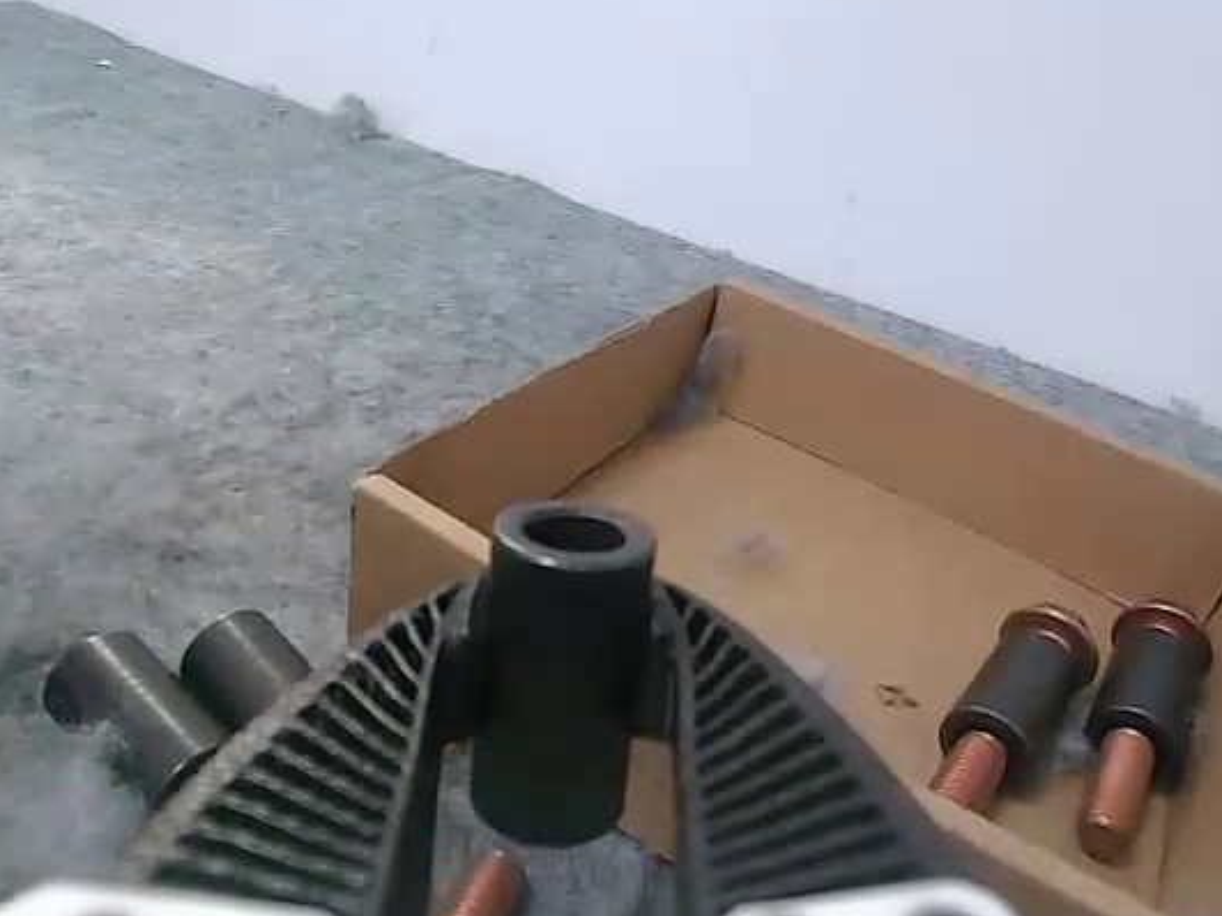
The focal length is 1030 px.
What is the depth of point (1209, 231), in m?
0.358
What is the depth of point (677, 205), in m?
0.447
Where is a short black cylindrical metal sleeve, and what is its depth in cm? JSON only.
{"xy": [560, 684], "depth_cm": 11.1}
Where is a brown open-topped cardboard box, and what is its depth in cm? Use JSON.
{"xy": [489, 491], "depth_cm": 23.1}
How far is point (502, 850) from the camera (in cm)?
17.3
